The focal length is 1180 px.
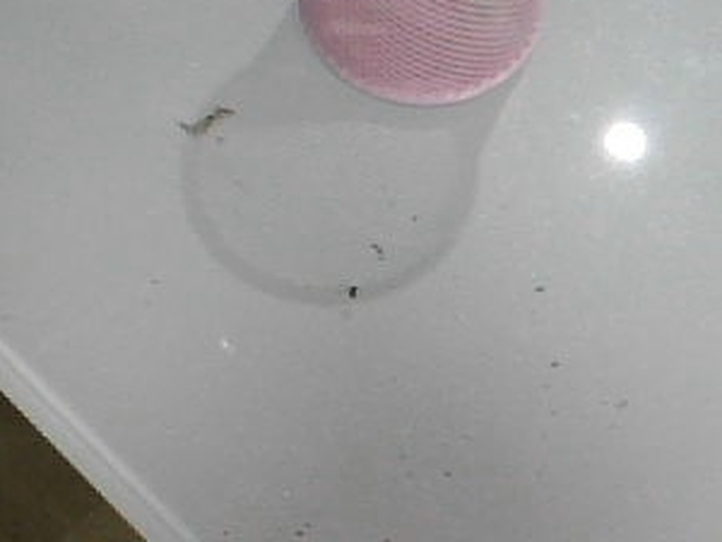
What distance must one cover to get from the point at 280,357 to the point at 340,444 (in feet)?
0.105

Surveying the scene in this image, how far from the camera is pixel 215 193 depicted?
374mm

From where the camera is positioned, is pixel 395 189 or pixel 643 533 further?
pixel 395 189

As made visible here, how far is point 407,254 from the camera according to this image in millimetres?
366

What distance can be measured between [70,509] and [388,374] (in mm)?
850

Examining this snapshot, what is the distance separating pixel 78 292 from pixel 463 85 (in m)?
0.135

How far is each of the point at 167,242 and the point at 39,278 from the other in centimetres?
3.8

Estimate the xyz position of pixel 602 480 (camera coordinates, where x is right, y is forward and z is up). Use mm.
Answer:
(70, 336, -60)

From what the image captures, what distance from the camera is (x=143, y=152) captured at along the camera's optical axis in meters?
0.380

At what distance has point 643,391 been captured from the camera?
13.67 inches

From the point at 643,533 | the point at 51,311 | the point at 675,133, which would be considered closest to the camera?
the point at 643,533

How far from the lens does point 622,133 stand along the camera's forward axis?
383 millimetres

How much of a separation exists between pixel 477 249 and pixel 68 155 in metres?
0.131

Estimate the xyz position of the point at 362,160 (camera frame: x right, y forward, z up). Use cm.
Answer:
(0.1, 37.9, 3.5)

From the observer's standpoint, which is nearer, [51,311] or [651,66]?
[51,311]

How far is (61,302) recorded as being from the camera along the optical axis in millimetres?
359

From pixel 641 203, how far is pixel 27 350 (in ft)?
0.629

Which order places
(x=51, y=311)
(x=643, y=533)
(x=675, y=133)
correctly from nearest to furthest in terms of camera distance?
1. (x=643, y=533)
2. (x=51, y=311)
3. (x=675, y=133)

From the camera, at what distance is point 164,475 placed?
0.337 meters

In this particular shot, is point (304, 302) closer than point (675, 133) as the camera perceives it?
Yes

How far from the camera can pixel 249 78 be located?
391mm

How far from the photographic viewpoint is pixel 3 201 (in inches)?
14.67

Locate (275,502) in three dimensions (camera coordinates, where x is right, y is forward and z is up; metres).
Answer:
(-0.024, 0.334, -0.065)
